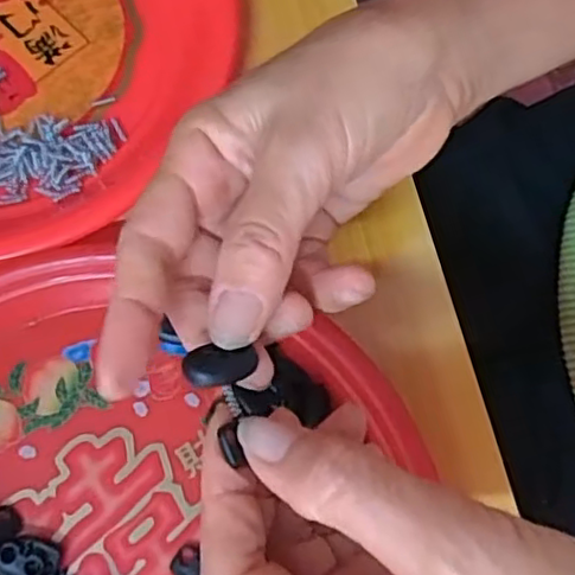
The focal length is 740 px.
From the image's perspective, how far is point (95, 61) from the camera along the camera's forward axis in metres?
0.341

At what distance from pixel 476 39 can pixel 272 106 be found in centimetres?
7.6

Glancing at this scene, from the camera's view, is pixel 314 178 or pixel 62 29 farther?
pixel 62 29

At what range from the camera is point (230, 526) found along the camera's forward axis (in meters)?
0.191

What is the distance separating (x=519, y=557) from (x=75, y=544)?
0.173 meters

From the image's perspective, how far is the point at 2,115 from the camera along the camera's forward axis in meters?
0.328

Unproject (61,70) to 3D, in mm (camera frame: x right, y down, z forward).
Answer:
(-107, -103, 338)

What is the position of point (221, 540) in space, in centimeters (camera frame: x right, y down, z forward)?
(-1.7, 6.3, 18.9)

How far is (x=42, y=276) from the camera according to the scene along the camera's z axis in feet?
0.942

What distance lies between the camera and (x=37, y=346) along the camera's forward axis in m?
0.300

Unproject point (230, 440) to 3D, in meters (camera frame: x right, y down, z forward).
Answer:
(-0.016, 0.041, 0.201)

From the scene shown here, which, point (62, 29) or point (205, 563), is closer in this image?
point (205, 563)

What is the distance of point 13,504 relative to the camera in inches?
11.17

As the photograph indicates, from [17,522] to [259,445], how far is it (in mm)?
136

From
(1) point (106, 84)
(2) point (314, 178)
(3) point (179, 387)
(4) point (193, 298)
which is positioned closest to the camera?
(2) point (314, 178)

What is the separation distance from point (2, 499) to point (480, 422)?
188mm

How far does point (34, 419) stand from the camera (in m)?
0.292

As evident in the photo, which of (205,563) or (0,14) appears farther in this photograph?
(0,14)

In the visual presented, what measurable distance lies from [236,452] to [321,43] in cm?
12.2

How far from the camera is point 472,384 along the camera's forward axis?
0.303 metres

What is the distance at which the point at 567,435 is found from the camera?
39.1 centimetres

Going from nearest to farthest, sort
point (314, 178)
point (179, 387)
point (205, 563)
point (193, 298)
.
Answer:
point (205, 563)
point (314, 178)
point (193, 298)
point (179, 387)

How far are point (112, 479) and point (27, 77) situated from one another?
187 mm
